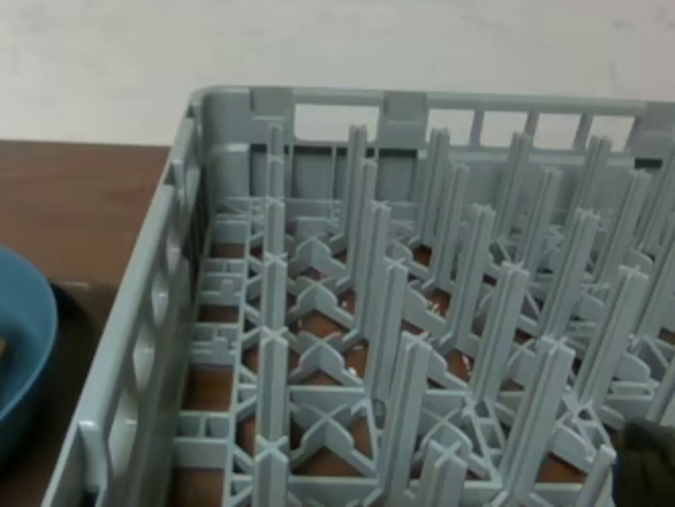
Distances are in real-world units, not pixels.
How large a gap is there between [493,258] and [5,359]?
0.31 meters

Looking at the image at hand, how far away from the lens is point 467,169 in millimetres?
435

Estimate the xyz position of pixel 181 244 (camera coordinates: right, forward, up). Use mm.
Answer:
(-81, 332, 5)

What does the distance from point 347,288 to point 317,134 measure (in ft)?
0.42

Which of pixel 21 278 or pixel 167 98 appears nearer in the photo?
pixel 21 278

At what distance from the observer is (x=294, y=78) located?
582mm

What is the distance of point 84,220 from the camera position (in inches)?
18.99

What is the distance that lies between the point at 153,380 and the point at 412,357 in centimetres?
10.1

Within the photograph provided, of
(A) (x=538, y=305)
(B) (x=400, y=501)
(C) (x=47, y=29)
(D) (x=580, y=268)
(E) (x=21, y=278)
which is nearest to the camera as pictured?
(B) (x=400, y=501)

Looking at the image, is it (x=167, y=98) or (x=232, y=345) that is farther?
(x=167, y=98)

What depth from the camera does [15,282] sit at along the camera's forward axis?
33.4cm

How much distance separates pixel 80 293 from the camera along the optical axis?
39.4cm

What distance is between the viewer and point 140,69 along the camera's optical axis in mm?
569

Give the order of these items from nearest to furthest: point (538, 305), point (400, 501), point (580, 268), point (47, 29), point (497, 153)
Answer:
point (400, 501) < point (580, 268) < point (538, 305) < point (497, 153) < point (47, 29)

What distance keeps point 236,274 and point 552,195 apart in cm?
20.0

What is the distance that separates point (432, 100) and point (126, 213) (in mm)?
243

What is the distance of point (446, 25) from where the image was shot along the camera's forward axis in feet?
1.86

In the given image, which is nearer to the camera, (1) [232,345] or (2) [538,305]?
(1) [232,345]

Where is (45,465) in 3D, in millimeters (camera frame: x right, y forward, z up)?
(-134, 291, -97)

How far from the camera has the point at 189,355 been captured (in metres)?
0.34

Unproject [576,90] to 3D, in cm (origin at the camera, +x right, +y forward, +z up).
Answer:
(21.1, 60.3, 14.5)

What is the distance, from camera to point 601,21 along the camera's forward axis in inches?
22.55

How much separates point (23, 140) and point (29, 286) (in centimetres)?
32.9
